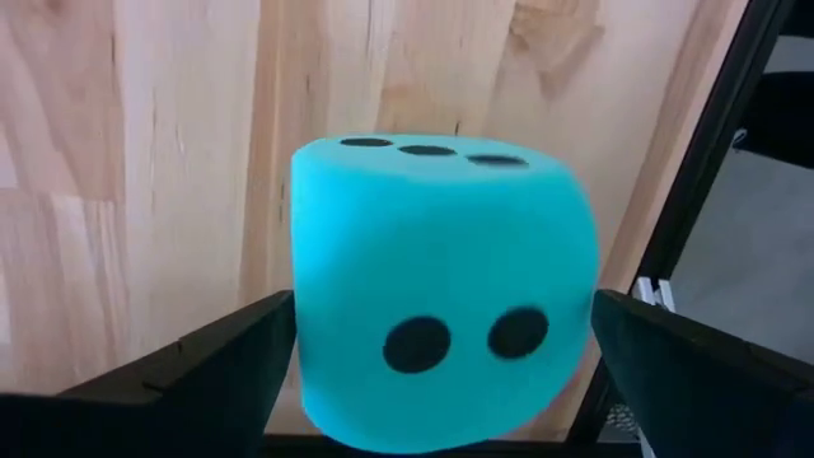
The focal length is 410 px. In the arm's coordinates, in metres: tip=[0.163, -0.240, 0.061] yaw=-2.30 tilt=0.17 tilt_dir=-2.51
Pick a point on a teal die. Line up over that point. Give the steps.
Teal die: pixel (439, 269)
Spot straight below the gripper: (448, 304)
Offset right in the image ≈ -0.006 m
Offset up in the image ≈ 0.017 m
Image right, in the arm's axes = (cos(yaw), sin(yaw)) = (cos(-2.30), sin(-2.30)) = (-0.666, -0.746)
Image up, in the arm's axes = (-sin(yaw), cos(yaw)) = (0.746, -0.666)
Move = offset right × image right + offset up × image up = -0.006 × (-0.666, -0.746) + 0.017 × (0.746, -0.666) = (0.017, -0.007) m
Goal = tip + move = (0.163, -0.240) + (0.017, -0.007) = (0.180, -0.247) m
Distance to move = √(0.017² + (-0.007)²) = 0.018 m
Lined up before moving (within 0.02 m)? 0.018 < 0.02, so yes
